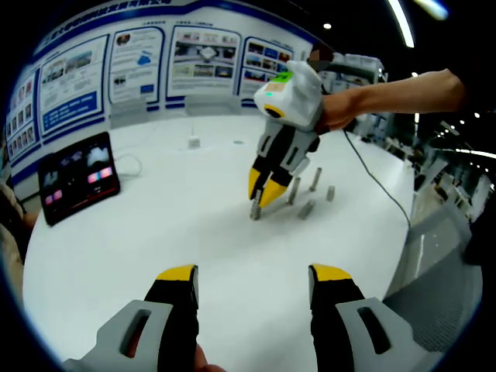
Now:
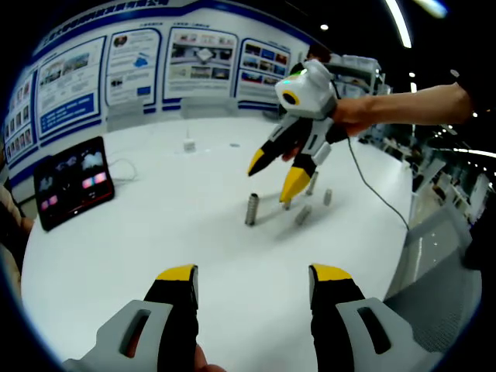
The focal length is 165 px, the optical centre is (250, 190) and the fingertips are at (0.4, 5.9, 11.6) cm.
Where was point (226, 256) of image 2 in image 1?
[230, 252]
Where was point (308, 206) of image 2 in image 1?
[312, 201]
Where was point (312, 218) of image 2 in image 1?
[315, 214]
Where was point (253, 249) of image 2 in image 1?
[255, 246]
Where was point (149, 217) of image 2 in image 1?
[155, 212]
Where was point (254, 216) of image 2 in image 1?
[259, 210]
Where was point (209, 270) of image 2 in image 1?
[211, 269]
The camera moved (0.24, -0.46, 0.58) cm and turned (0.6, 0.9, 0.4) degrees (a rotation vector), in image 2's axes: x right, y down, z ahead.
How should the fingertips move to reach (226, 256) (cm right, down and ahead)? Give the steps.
Same point in image 1: (230, 252)
Lens distortion: small
With the camera's turn undone = (230, 252) rotated by (-0.6, -0.9, -0.4) degrees = (228, 254)
Disparity in x = 228 - 226 = 2 px, too small to triangulate
Estimated depth ≈ 20.6 cm
Right of the camera ≈ -3.2 cm
Down from the camera ≈ 8.9 cm
Offset = (right, down, depth) - fingertips = (-3.2, 8.9, 20.6) - (0.4, 5.9, 11.6) = (-3.6, 3.0, 9.0) cm
Would closing now pinch that exact spot? no
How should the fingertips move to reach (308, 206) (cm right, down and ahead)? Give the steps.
Same point in image 1: (312, 201)
Lens distortion: small
With the camera's turn undone = (312, 201) rotated by (-0.6, -0.9, -0.4) degrees = (309, 202)
Disparity in y = 202 - 206 = -4 px, too small to triangulate
Estimated depth ≈ 30.4 cm
Right of the camera ≈ 11.1 cm
Down from the camera ≈ 3.2 cm
Offset = (right, down, depth) - fingertips = (11.1, 3.2, 30.4) - (0.4, 5.9, 11.6) = (10.7, -2.7, 18.8) cm
Would closing now pinch that exact spot? no
